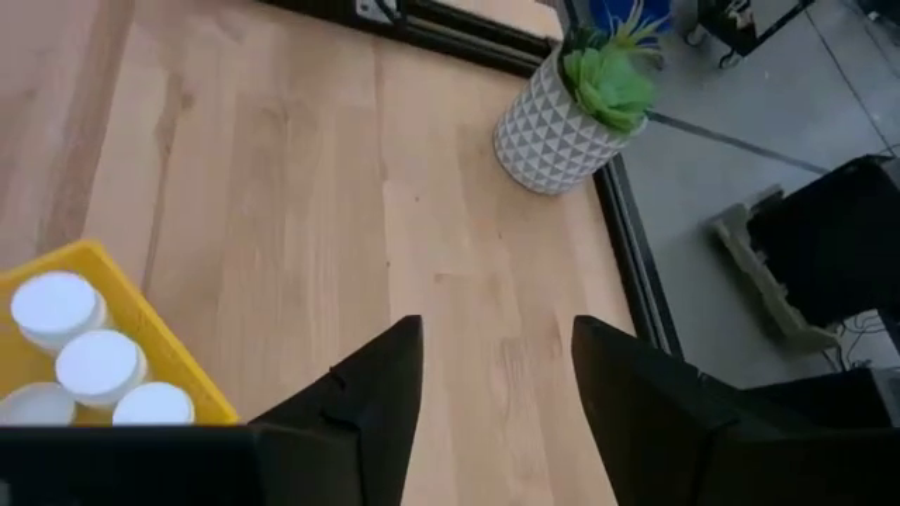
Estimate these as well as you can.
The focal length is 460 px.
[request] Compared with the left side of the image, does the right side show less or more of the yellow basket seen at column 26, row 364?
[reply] less
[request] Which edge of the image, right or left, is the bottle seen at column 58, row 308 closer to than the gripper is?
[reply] left
